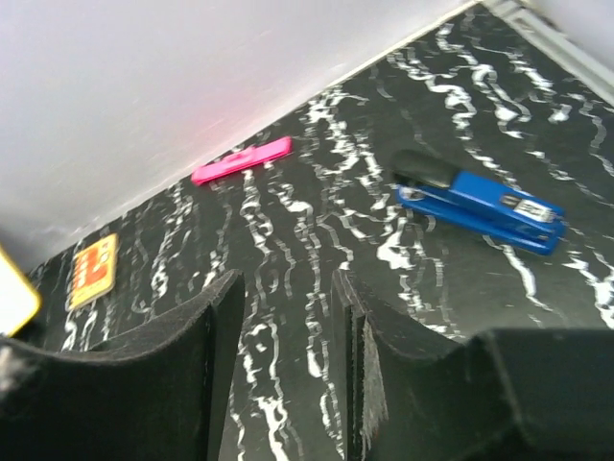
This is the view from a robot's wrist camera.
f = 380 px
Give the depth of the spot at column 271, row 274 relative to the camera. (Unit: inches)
Approx. 16.7 inches
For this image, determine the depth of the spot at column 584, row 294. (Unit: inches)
Approx. 11.0 inches
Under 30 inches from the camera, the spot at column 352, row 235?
Yes
